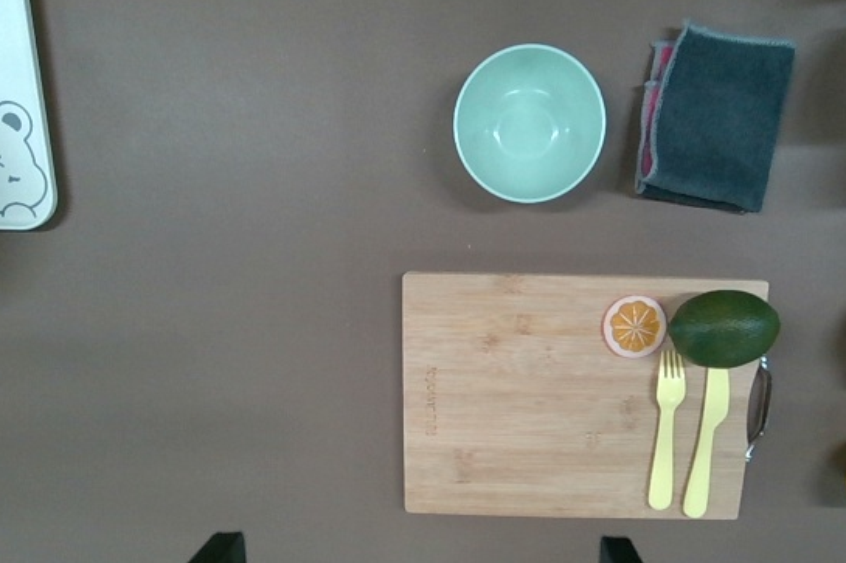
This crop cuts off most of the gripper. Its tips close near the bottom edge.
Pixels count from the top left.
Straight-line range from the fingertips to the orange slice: 416mm.
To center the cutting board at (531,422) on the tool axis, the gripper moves 75mm right and 72mm down.
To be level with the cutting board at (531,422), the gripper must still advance 399mm.
